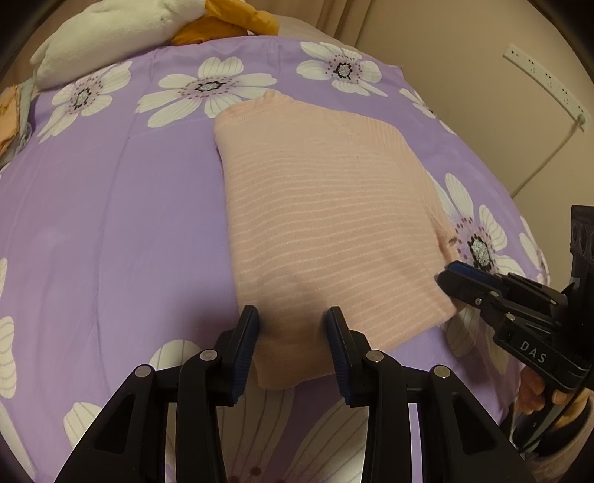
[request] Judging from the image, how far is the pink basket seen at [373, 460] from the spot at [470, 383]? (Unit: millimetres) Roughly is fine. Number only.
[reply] Not in this picture.
[request] Depth ordering question: the spot at [260, 221] in front of the spot at [278, 152] relative to the camera? Reply YES or NO.
[reply] YES.
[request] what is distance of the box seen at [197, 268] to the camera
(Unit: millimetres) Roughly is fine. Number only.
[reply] No box visible.
[request] What's the length of the vector from the purple flowered bedsheet seen at [111, 223] to the spot at [297, 164]? (Unit: millimetres) Roughly is fine. Number only.
[reply] 149
[request] What's the z-distance of the pink striped garment seen at [327, 223] from the camera? (Unit: millimetres) Roughly is fine. Number only.
[reply] 135
